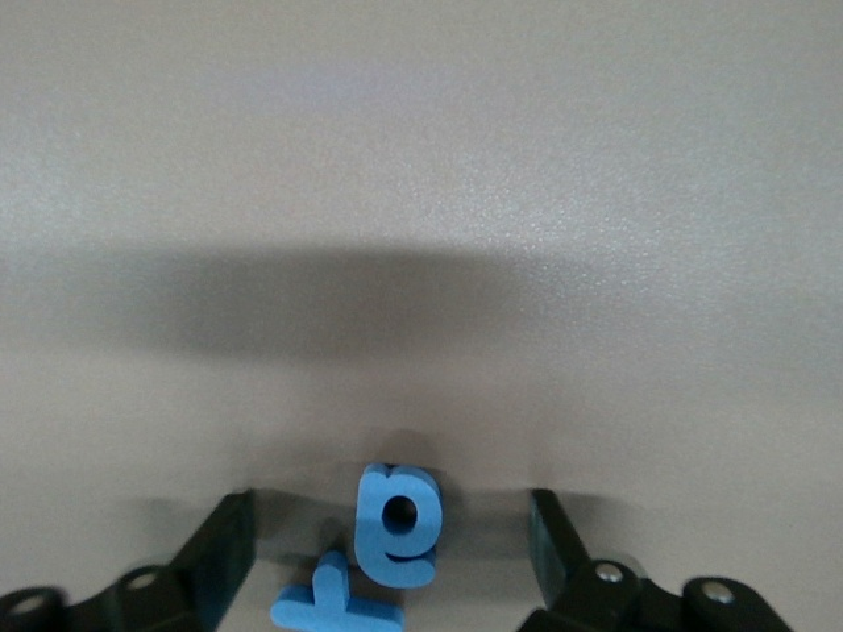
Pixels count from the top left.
Sideways distance, fingertips to the small blue foam letter located at x=397, y=556 in inches?
Answer: Looks like 0.1 inches to the right.
Looking through the gripper camera, what's the vertical distance between the gripper's aim line and the small blue foam letter located at x=397, y=556 in inches?
Answer: It's 0.2 inches down.
